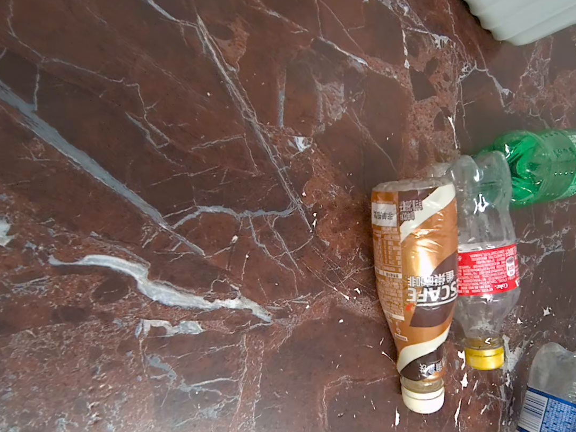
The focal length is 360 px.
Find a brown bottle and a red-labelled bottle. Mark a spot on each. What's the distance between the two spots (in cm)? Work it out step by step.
Brown bottle: at (413, 281), depth ≈ 23.8 cm
Red-labelled bottle: at (485, 259), depth ≈ 26.3 cm
Offset across the image ≈ 6.1 cm
Depth offset = 26.3 - 23.8 = 2.5 cm
Distance = √(offset across the image² + depth offset²) = √(6.1² + 2.5²) = 6.6 cm
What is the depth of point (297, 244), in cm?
25.2
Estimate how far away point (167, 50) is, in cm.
20.9
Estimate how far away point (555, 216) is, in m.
0.402
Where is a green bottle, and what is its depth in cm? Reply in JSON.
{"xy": [543, 166], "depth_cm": 28.8}
